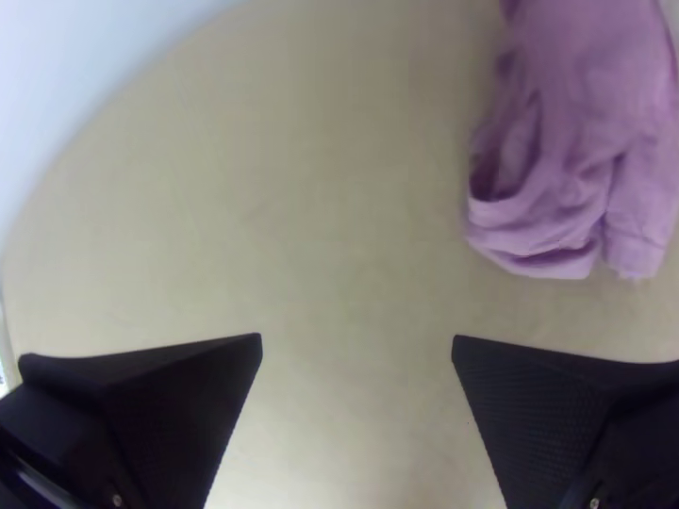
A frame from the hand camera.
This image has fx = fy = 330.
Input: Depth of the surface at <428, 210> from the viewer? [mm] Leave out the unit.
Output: 219
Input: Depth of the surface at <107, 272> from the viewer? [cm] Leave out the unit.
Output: 25.3
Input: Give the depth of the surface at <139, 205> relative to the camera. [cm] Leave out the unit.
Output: 26.3
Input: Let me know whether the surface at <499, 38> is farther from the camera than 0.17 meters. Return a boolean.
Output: True
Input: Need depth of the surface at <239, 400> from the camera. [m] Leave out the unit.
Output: 0.090
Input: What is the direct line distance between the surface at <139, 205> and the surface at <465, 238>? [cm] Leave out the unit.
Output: 28.2
